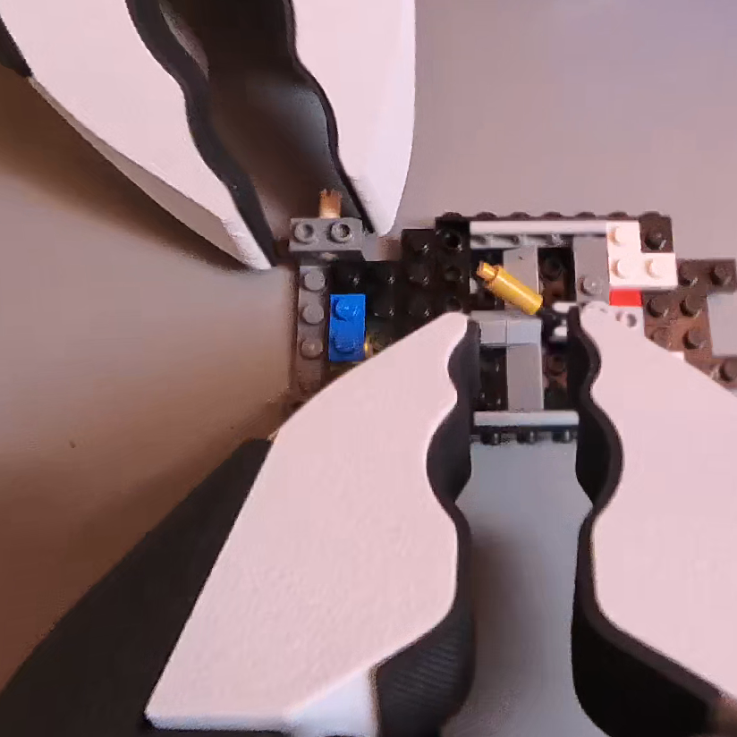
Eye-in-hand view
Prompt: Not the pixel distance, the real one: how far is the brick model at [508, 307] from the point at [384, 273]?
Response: The distance is about 1.2 in.

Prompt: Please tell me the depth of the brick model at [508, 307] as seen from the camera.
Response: About 6.5 in from the camera.

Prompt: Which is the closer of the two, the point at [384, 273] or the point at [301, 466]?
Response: That's the point at [301, 466].

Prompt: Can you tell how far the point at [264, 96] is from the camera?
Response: Roughly 7.6 in from the viewpoint.

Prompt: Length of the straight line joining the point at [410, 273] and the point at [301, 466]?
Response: ~3.3 in

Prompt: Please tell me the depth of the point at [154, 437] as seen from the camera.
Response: 7.0 in or so.

